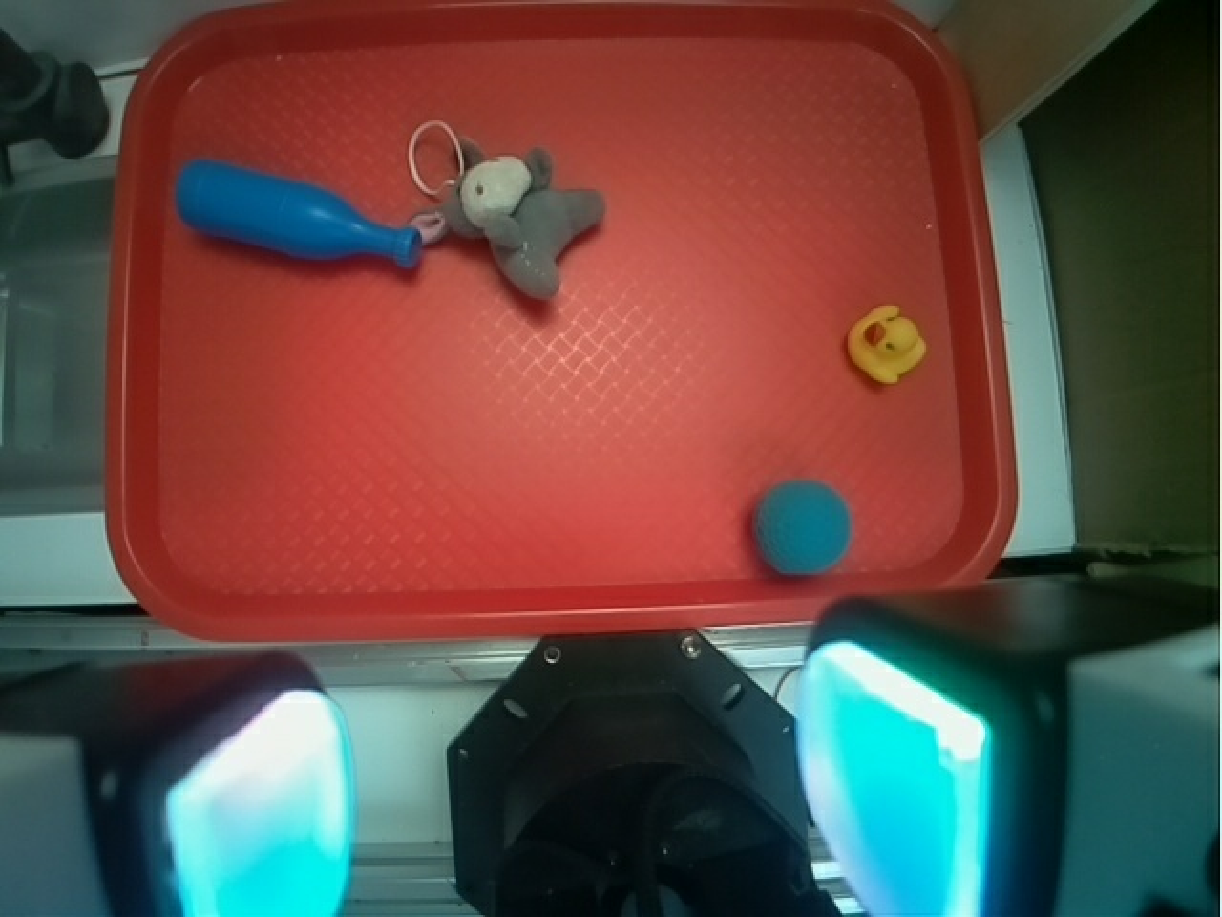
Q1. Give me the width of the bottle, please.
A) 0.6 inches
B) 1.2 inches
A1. B)

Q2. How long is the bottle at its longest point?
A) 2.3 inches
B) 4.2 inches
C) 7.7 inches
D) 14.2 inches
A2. B)

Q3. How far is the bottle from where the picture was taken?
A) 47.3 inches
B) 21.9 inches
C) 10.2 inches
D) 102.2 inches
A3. C)

